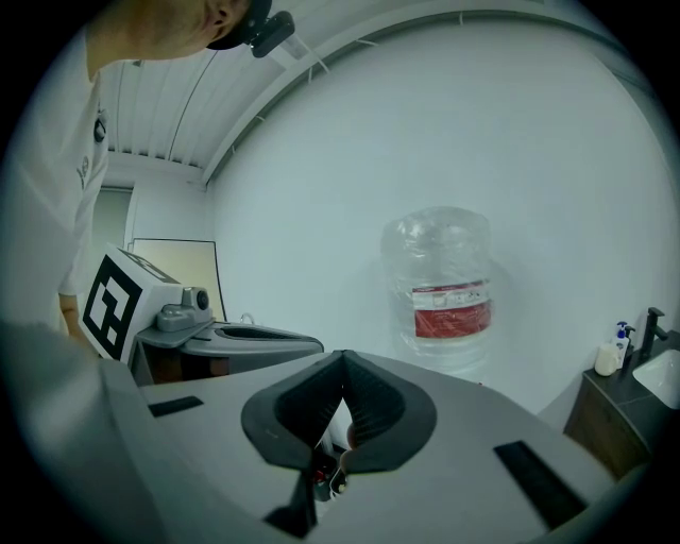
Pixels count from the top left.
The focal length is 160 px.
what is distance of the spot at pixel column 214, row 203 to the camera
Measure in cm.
158
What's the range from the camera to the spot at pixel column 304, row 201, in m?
0.77
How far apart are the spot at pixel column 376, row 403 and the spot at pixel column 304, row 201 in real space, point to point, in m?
0.85
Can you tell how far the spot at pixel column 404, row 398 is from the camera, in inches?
2
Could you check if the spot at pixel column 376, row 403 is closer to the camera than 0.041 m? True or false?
False
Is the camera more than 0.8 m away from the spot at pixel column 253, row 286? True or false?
True
